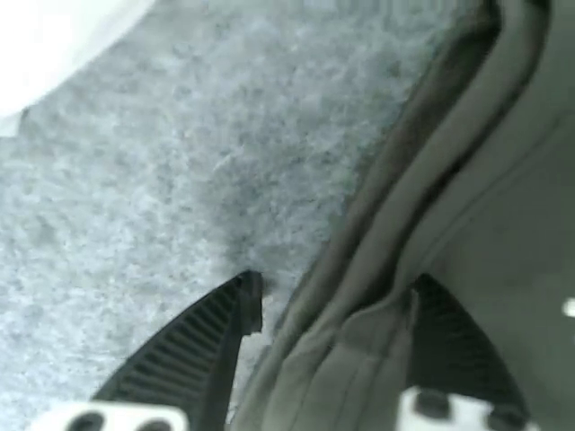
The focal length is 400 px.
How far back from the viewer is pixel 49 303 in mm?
120

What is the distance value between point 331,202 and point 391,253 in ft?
0.065

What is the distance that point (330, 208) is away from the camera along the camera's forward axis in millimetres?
104

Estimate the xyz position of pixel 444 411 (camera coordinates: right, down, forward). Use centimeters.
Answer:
(2.9, 3.6, 7.4)

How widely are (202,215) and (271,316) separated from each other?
0.124ft

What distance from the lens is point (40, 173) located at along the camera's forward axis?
0.097 meters

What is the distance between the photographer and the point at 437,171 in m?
0.093

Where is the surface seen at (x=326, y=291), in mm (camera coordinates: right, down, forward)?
(11, 21, 111)

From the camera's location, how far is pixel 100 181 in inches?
3.88

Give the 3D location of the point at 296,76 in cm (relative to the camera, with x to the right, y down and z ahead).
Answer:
(0.2, -3.0, 8.6)

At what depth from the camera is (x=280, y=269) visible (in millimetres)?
114

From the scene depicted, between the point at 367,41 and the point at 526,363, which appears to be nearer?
the point at 367,41

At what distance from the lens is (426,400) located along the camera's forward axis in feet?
0.251

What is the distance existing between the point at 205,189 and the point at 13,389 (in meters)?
0.108

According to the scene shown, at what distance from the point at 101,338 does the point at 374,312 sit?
8.4cm

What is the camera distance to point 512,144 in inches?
3.53

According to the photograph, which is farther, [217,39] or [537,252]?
[537,252]

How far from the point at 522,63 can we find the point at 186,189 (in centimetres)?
8.0

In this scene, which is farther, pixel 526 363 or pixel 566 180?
pixel 526 363

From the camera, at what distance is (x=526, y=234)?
10.2cm

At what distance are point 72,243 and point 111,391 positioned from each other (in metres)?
0.044
